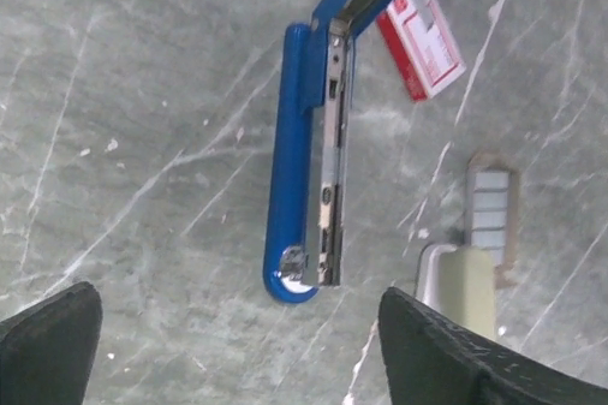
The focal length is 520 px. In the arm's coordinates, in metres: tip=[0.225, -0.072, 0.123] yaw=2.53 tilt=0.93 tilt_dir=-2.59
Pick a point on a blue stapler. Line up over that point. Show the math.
Blue stapler: at (293, 170)
Going straight down, the gripper lands at: (130, 254)
Error right in the image ≈ 0.083 m
Error up in the image ≈ 0.044 m
Image right, in the arm's axes = (cos(yaw), sin(yaw)) = (cos(2.53), sin(2.53)) = (-0.819, 0.574)
Image up, in the arm's axes = (-sin(yaw), cos(yaw)) = (-0.574, -0.819)
Move = error right × image right + error up × image up = 0.083 × (-0.819, 0.574) + 0.044 × (-0.574, -0.819) = (-0.093, 0.012) m
Target = tip + move = (0.225, -0.072) + (-0.093, 0.012) = (0.132, -0.060) m
Length of the move = √((-0.093)² + 0.012²) = 0.094 m
Lined up before the move (within 0.02 m)? 0.094 ≥ 0.02, so no
